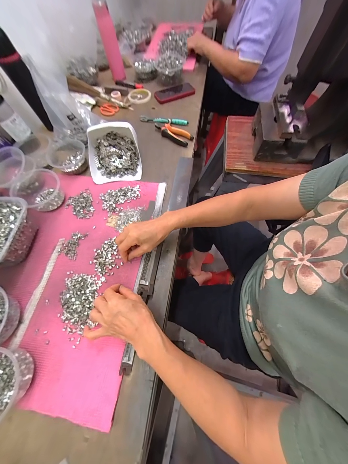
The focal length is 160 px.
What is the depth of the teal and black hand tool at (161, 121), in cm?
61.2
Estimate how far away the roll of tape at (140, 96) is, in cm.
69.9
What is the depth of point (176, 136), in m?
0.57
